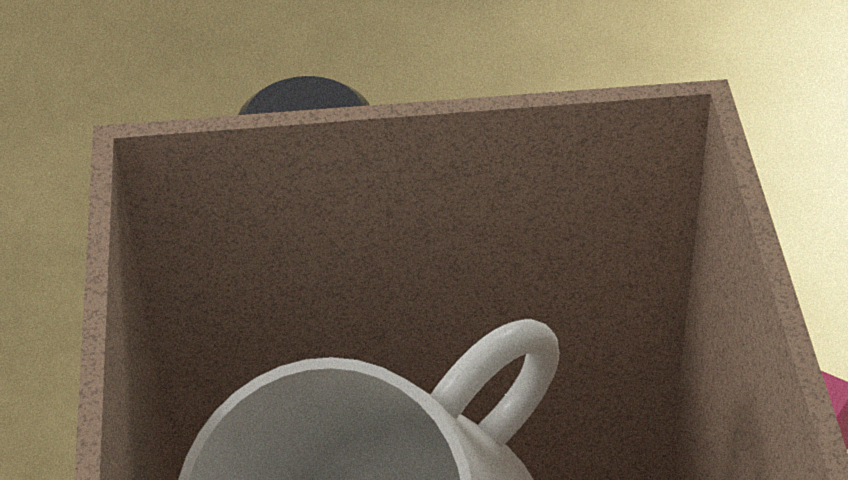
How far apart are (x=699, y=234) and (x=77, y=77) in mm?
426

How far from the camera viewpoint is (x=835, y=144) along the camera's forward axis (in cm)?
90.8

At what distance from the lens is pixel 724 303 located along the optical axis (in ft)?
1.97

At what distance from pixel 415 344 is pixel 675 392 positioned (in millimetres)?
102

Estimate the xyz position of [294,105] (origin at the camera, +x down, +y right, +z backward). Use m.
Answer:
(-0.052, -0.050, -0.730)

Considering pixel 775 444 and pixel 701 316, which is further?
pixel 701 316

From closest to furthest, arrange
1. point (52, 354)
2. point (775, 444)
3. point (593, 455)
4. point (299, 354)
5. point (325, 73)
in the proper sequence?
point (775, 444) → point (299, 354) → point (593, 455) → point (52, 354) → point (325, 73)

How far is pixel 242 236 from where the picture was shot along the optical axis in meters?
0.62

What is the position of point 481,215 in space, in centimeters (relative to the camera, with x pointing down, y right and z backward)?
(-0.8, 1.9, -62.5)

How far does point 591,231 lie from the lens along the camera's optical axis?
0.64 metres

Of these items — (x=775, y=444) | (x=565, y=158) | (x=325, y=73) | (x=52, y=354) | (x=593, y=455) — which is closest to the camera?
(x=775, y=444)

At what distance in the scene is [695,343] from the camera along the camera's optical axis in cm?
65.6

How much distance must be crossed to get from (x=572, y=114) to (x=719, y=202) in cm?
5.4

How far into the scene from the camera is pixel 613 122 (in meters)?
0.60

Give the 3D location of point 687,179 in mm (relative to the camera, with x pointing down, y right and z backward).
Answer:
(-20, 86, -622)

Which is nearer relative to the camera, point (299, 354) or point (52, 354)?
point (299, 354)

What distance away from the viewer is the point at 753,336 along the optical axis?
56.3cm

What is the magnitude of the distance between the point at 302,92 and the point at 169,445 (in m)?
0.15

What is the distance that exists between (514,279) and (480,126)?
0.233 feet

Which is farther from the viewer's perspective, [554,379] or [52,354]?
[52,354]

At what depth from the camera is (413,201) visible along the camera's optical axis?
618mm

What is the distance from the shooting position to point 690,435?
0.68m

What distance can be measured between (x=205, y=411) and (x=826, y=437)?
0.26 meters
